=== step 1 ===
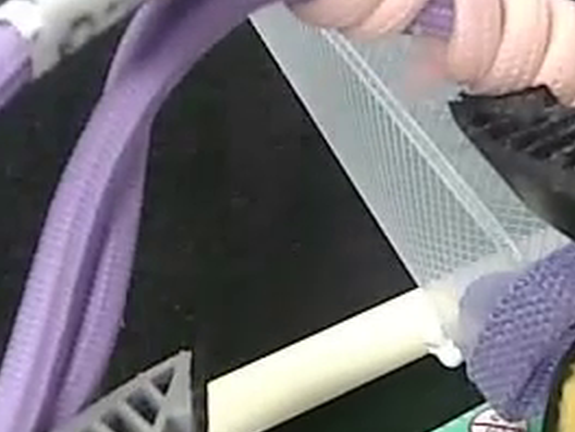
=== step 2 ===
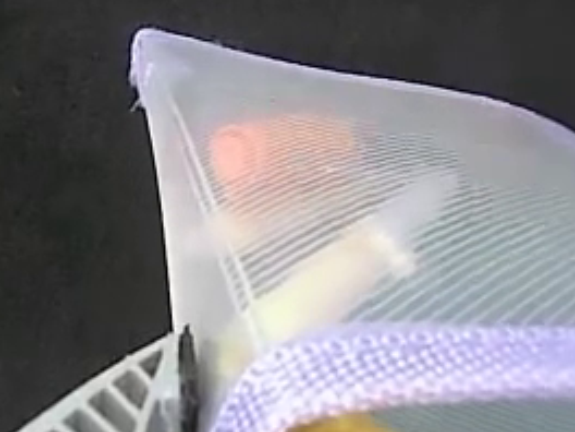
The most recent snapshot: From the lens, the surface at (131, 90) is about 272 mm away.
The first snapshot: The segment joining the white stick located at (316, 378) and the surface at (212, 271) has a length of 42 mm.
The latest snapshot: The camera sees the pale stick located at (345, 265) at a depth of 163 mm.
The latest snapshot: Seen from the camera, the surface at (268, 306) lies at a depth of 146 mm.
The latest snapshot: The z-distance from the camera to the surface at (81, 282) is 262 mm.
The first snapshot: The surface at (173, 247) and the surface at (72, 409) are 114 mm apart.
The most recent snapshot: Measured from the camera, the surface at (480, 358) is 119 mm away.
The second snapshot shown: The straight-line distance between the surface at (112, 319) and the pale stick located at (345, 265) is 115 mm.
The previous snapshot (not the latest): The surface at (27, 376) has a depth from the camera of 114 mm.
